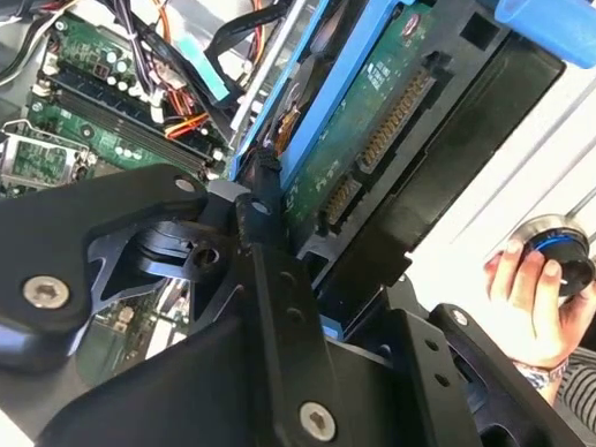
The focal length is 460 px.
The point at column 160, row 6 appears at a camera distance of 32.6 centimeters.
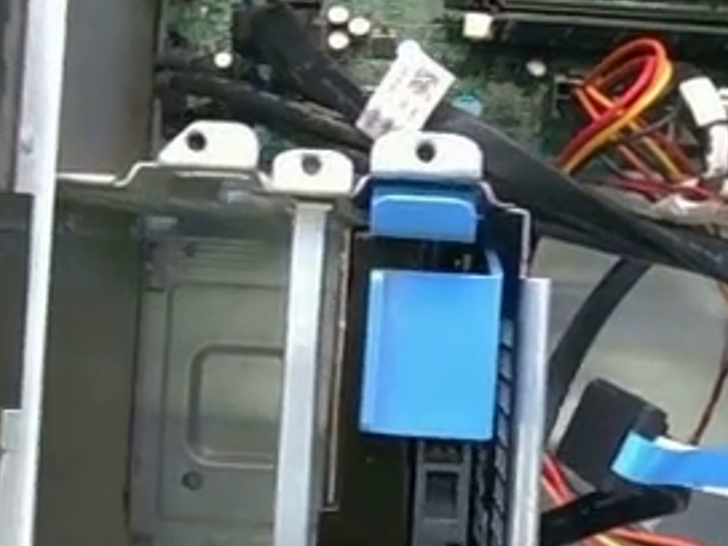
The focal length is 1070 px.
The point at column 260, row 277 appears at a camera distance of 32.3 centimeters.
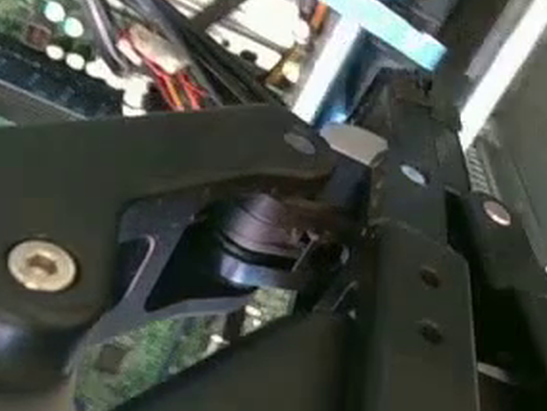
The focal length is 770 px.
The point at column 121, row 24 appears at a camera distance of 28.6 centimeters.
